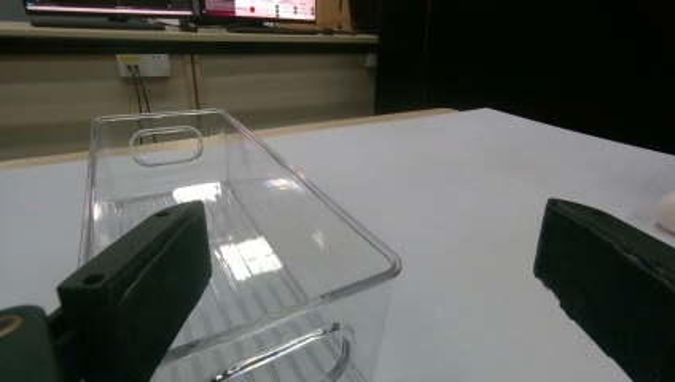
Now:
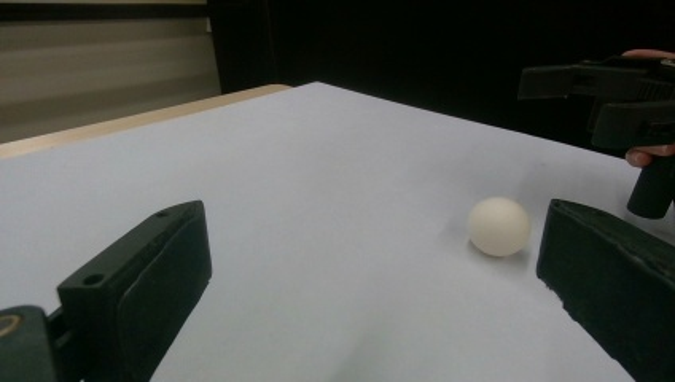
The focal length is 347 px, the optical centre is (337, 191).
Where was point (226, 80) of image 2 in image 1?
[380, 105]
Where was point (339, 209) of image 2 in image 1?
[531, 189]
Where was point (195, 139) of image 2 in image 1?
[405, 135]
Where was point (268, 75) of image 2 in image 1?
[416, 105]
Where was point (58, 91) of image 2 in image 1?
[253, 105]
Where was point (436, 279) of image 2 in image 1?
hidden
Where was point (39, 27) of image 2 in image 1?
[253, 58]
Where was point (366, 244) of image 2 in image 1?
hidden
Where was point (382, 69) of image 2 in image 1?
[537, 105]
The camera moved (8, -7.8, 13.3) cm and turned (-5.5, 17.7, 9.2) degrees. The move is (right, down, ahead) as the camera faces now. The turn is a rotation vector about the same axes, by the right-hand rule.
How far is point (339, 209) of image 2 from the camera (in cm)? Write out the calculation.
Same point in image 1: (531, 189)
Lens distortion: small
Corrected for the turn = (531, 189) rotated by (5.5, -17.7, -9.2) degrees = (404, 138)
Disparity in y = 138 − 209 = -71 px
Pixels from centre = 138 − 191 = -53 px
Depth = (focal length × move down − pixels from centre × move ahead) ÷ disparity = (347 × (-7.8) − (-53) × 13.3) ÷ (-71) = (-2706.6 − (-704.9)) ÷ (-71) = -2001.7 ÷ (-71) = 28.2 cm
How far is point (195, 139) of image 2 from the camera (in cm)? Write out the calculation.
Same point in image 1: (405, 135)
Lens distortion: small
Corrected for the turn = (405, 135) rotated by (5.5, -17.7, -9.2) degrees = (285, 99)
Disparity in x = 285 − 195 = 90 px
Pixels from centre = 285 − 337 = -52 px
Depth = (focal length × move right − pixels from centre × move ahead) ÷ disparity = (347 × 8 − (-52) × 13.3) ÷ 90 = (2776 − (-691.6)) ÷ 90 = 3467.6 ÷ 90 = 38.5 cm
